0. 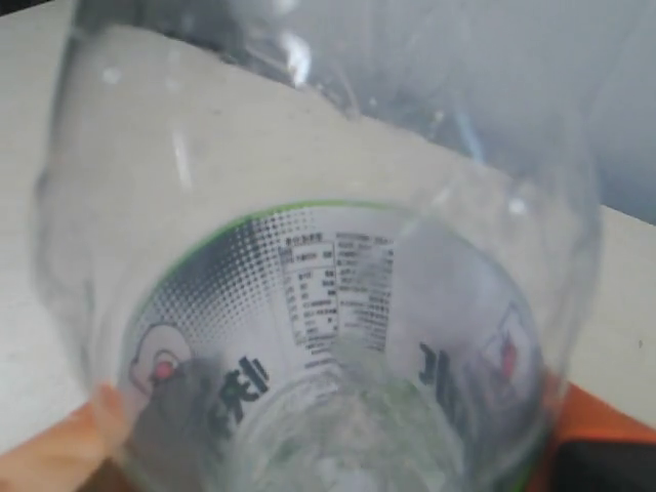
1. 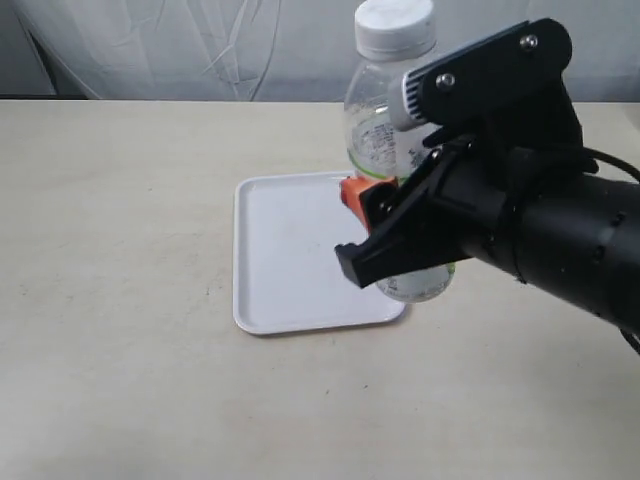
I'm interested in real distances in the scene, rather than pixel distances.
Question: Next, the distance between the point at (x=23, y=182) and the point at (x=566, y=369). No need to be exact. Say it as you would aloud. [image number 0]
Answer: Five hundred forty-nine millimetres.

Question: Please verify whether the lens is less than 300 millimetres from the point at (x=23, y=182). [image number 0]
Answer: No.

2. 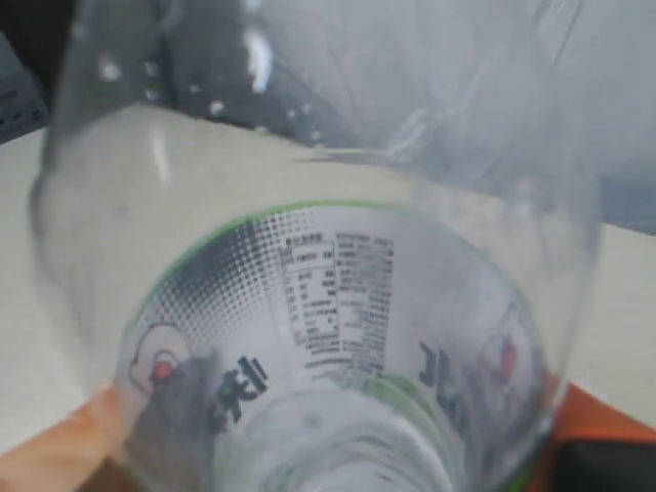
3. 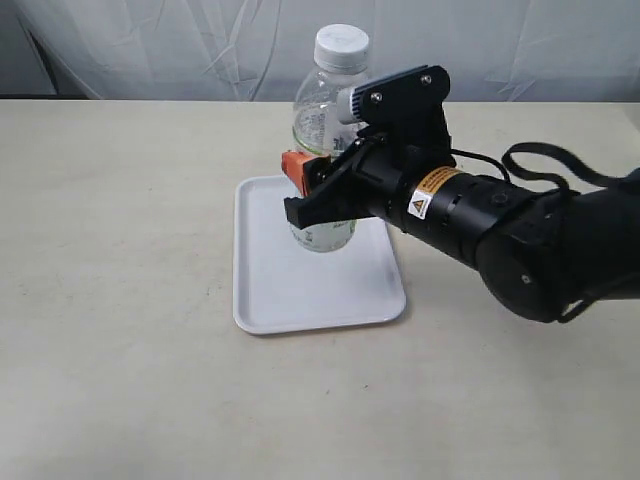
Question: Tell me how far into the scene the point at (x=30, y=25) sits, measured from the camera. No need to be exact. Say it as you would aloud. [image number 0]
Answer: Seven hundred eighty-two millimetres.

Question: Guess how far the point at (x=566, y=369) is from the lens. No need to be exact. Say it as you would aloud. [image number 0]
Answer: Four hundred thirty-one millimetres.

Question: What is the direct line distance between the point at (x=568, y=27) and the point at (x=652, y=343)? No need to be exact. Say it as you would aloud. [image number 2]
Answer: Two hundred ninety millimetres.

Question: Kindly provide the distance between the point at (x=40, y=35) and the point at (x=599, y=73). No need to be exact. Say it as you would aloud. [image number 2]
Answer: One thousand seven hundred thirty-seven millimetres.

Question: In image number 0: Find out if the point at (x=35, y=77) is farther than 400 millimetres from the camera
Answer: Yes.

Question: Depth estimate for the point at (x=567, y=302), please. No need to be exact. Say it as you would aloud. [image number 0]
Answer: Four hundred eighty-seven millimetres.

